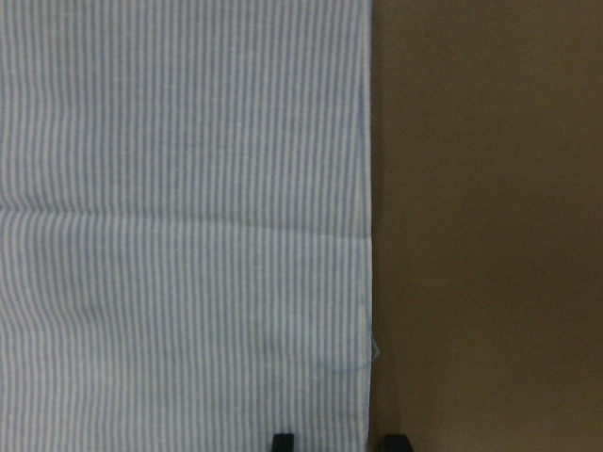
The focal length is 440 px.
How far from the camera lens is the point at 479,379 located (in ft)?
0.49

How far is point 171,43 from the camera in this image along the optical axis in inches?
5.21

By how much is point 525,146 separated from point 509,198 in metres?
0.02

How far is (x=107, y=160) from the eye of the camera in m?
0.14

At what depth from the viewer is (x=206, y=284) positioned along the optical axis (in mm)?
141

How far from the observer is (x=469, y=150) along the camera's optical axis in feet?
0.46

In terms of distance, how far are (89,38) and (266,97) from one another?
5.6 centimetres

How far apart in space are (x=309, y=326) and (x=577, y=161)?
10.1 centimetres

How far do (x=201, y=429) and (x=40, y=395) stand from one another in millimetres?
56

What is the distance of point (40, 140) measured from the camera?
5.31 inches

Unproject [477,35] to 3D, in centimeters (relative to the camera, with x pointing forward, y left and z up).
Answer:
(13.4, -5.4, 5.8)

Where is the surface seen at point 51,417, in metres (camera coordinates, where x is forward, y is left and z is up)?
(0.148, 0.086, -0.066)

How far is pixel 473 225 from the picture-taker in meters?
0.14

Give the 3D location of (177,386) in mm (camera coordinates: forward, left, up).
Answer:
(146, 42, -54)

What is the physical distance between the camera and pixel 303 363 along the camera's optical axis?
144 millimetres

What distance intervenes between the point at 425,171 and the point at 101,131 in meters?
0.10

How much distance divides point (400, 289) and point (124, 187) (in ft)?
0.31

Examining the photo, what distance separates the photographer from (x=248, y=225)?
0.14 meters
